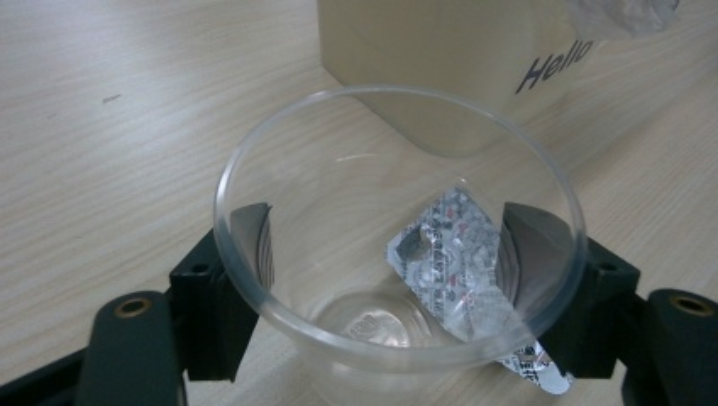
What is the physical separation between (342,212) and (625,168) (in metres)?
0.18

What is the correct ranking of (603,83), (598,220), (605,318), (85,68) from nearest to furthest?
(605,318)
(598,220)
(85,68)
(603,83)

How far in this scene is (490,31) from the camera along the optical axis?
0.503ft

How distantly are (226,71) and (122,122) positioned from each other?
7.4 centimetres

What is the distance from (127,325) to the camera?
61mm

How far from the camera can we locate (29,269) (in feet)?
0.51

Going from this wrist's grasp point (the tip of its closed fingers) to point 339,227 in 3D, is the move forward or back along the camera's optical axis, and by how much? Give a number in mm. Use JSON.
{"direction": "forward", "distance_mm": 49}

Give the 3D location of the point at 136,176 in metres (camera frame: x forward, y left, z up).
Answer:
(0.191, 0.116, 0.014)

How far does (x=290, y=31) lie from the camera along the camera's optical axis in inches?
11.47

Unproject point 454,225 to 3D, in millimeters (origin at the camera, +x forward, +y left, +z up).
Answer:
(139, -36, -8)

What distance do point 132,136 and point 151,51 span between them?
90mm

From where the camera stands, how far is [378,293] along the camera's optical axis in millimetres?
158

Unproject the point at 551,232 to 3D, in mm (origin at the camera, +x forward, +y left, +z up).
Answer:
(83, -44, -7)

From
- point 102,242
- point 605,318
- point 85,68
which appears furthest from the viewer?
point 85,68

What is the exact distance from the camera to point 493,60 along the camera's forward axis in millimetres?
165

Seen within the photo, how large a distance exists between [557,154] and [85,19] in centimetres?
35.7

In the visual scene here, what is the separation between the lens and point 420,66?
185mm

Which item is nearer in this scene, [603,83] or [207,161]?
[207,161]

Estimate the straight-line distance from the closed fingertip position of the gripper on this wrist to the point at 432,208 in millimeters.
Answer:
39

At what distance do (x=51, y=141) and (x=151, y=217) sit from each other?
0.280 feet

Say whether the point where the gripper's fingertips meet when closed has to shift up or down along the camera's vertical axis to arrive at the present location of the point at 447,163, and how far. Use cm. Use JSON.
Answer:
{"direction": "up", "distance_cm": 2.1}

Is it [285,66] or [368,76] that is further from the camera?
[285,66]

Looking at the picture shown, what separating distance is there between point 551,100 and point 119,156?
266 millimetres

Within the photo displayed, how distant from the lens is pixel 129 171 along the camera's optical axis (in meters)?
0.19

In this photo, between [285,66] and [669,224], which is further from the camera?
[285,66]

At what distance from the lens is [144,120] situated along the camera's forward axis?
21.7 cm

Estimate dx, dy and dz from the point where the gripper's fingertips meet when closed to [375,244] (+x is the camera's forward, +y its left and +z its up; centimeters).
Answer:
(5.4, 0.2, -1.1)
